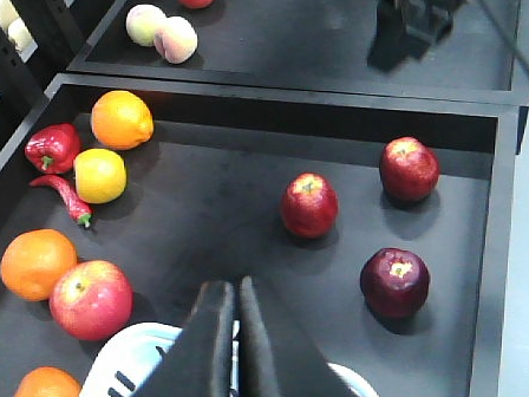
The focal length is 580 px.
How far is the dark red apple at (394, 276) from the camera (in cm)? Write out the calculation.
True size ≈ 7.5 cm
Edge pixels: (394, 248), (394, 317)
Size in the image = 317 - 248 = 69 px
Depth = focal length · true size / size in the image = 580 · 7.5 / 69 = 63.0 cm
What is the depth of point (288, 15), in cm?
109.8
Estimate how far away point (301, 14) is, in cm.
109.2
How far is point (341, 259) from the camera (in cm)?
74.1
